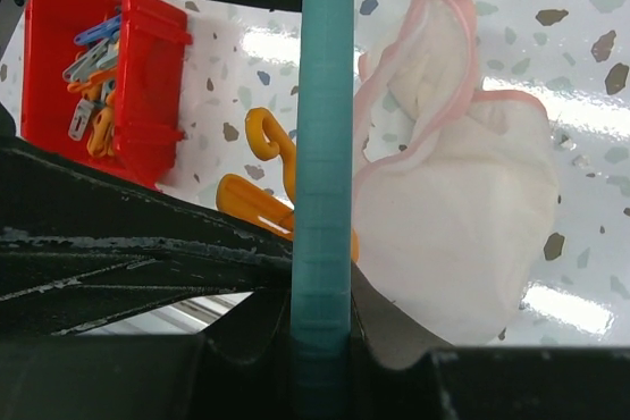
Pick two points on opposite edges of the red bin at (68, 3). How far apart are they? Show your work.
Real size: about 13.1 cm
Edges: (24, 71), (179, 86)
Size in pixels = sqrt((179 - 24)^2 + (86 - 71)^2) = 156 px
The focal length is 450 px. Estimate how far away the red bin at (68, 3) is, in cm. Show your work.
Distance from the camera = focal length * real size / size in pixels = 450 * 13.1 / 156 = 37.8 cm
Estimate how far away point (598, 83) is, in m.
0.297
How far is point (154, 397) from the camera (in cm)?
3.2
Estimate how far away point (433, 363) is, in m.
0.034
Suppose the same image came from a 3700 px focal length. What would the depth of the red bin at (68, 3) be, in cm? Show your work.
Distance from the camera = focal length * real size / size in pixels = 3700 * 13.1 / 156 = 310.7 cm
